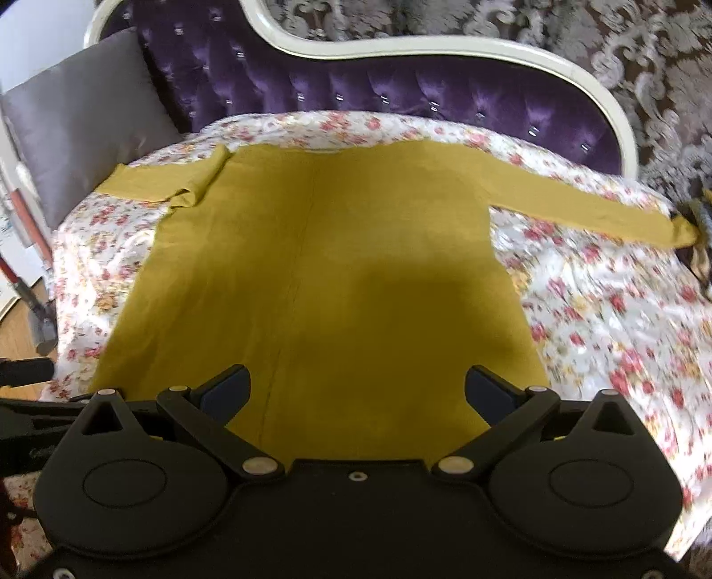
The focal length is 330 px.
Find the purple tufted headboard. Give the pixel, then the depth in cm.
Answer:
(400, 93), 51.7 cm

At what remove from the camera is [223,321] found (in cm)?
26.0

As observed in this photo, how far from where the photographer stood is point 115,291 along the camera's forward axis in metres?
0.290

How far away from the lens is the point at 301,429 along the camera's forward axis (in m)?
0.195

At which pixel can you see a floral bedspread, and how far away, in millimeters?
[613, 321], 247 millimeters

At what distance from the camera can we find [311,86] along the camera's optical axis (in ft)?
1.907

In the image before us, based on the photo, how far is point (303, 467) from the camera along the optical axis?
5.7cm

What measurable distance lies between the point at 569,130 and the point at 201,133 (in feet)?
2.505

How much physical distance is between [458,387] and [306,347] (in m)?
0.111

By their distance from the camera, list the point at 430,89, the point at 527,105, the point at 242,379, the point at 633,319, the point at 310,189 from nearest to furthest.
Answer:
the point at 242,379
the point at 633,319
the point at 310,189
the point at 527,105
the point at 430,89

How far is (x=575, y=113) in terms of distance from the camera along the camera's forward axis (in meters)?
0.407

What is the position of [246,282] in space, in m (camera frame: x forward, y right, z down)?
(0.289, -0.102, -0.010)

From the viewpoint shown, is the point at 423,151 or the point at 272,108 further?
the point at 272,108

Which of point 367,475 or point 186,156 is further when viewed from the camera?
point 186,156

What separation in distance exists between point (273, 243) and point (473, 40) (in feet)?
1.605

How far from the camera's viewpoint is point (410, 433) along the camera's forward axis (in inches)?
7.40

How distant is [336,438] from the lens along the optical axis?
19.0cm

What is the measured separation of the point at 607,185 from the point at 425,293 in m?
0.425

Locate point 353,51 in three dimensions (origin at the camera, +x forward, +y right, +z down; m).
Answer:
(0.523, -0.012, -0.470)
